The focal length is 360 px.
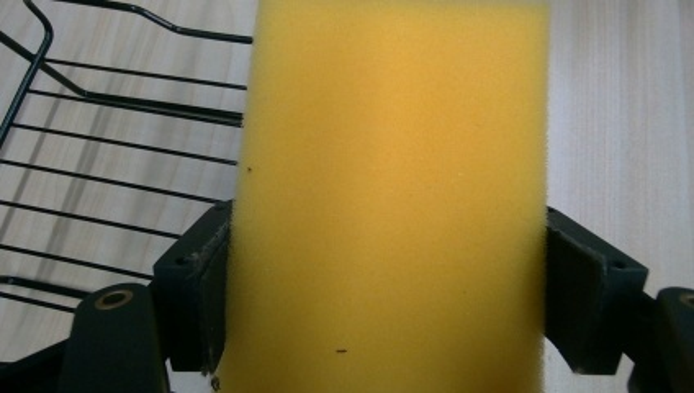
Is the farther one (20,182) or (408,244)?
(20,182)

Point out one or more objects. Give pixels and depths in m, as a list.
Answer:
- sponge (385, 197): 0.071 m

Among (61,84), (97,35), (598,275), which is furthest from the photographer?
(97,35)

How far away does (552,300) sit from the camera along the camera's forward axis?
7.8 cm

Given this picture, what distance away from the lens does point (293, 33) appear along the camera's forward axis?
0.245 ft

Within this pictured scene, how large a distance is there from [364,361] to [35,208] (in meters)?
0.201

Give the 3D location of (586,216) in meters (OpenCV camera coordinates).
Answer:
(0.119, 0.010, 0.176)

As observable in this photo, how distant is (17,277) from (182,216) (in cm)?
8.5

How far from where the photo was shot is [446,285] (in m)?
0.071

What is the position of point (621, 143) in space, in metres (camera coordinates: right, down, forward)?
(0.143, -0.028, 0.184)

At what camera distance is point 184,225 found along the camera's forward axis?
0.178 m

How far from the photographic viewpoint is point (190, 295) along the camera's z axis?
6.5cm

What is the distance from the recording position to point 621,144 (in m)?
0.184

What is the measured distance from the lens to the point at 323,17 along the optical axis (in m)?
0.074

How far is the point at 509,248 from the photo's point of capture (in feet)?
0.240

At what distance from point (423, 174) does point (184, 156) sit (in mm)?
154

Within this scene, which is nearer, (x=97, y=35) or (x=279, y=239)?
(x=279, y=239)

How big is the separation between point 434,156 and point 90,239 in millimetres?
184
